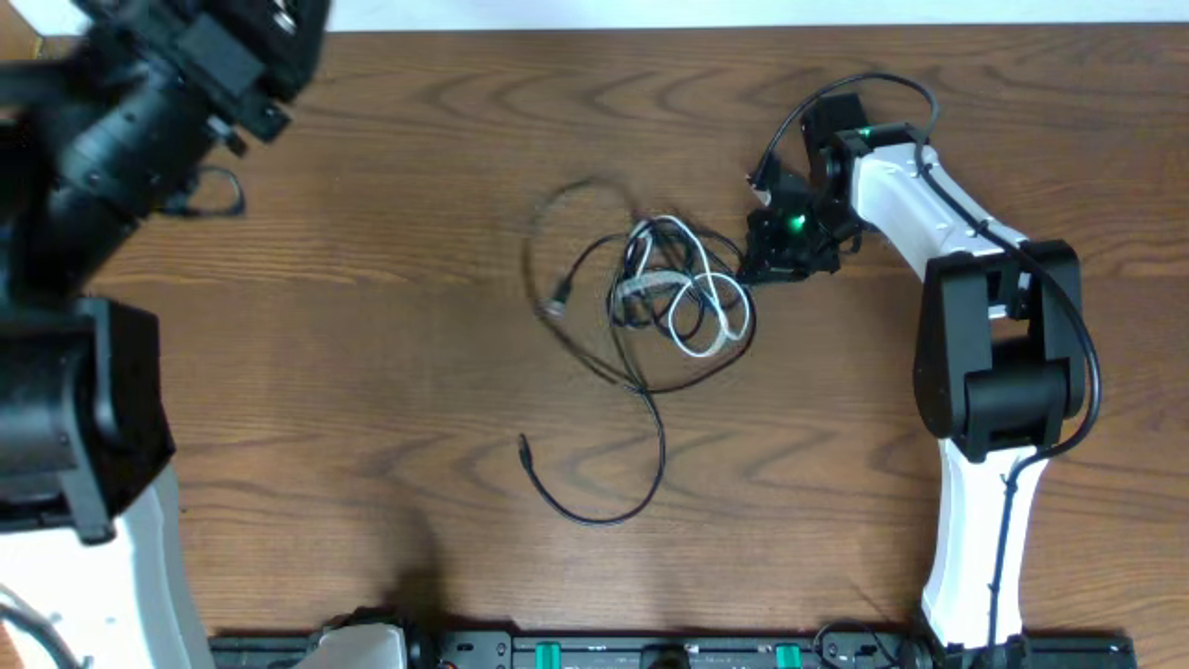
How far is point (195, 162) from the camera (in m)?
0.340
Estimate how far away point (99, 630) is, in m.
0.321
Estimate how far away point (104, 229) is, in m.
0.322
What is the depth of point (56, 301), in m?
0.299
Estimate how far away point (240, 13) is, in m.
0.331
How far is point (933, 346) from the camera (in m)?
0.569
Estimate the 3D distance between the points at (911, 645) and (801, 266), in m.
0.374
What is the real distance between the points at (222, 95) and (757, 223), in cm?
63.9
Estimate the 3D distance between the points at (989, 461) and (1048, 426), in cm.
4.4
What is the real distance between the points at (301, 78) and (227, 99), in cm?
4.3
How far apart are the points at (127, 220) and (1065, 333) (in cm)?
53.4
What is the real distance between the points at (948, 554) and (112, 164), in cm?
60.6
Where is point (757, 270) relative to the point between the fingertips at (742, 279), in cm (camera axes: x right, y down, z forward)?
-0.1, -0.3, -9.6
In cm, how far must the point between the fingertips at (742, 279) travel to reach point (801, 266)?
10.3
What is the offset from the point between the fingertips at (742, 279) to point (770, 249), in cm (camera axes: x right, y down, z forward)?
1.0, -2.3, -10.5
